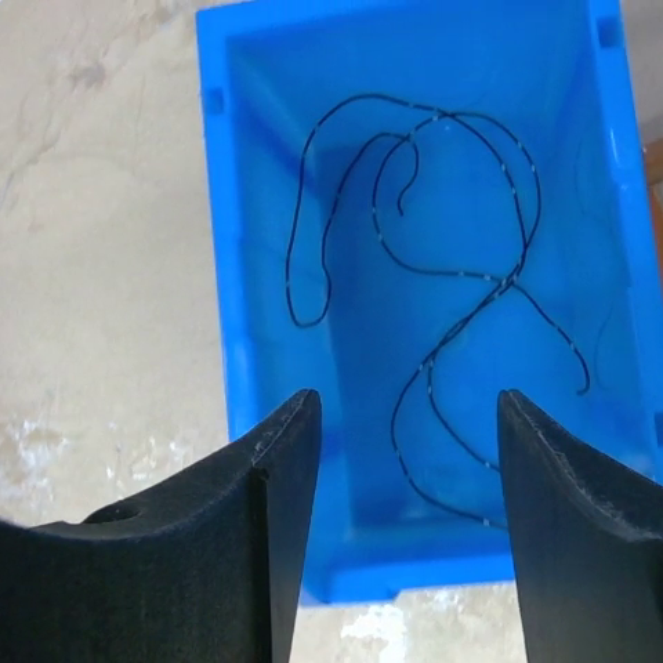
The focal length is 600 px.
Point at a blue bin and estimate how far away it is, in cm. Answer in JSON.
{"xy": [518, 61], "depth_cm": 25.4}
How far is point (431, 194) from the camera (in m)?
0.316
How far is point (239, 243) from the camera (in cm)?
21.3
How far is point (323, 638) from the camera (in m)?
0.312
